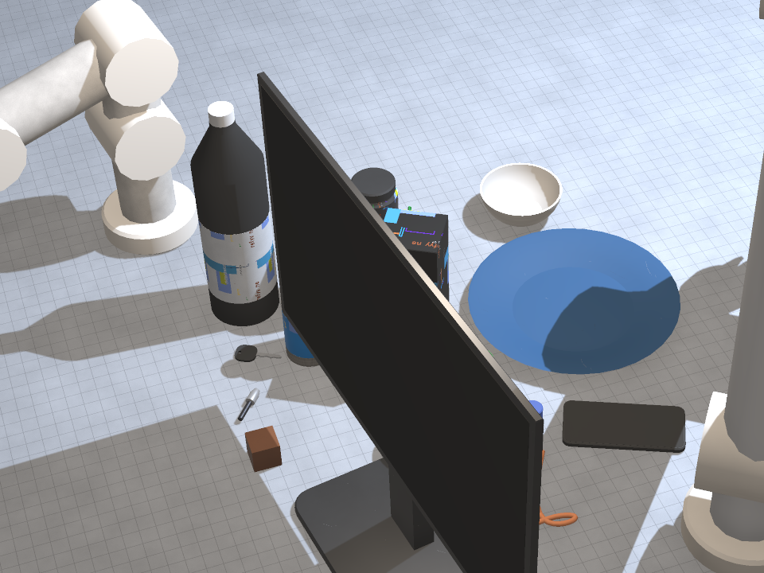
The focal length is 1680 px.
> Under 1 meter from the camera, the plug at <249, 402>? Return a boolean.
false
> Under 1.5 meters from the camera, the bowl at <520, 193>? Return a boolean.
false
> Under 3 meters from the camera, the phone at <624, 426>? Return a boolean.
true
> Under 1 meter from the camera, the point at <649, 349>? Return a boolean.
false
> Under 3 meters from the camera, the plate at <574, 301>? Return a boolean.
true
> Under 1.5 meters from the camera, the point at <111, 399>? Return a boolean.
false
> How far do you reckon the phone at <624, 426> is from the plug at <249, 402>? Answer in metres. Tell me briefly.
About 0.45 meters, straight-line.
